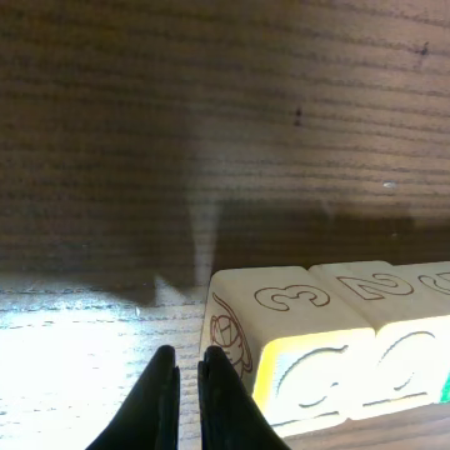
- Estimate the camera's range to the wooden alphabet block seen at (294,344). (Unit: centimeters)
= 8.5
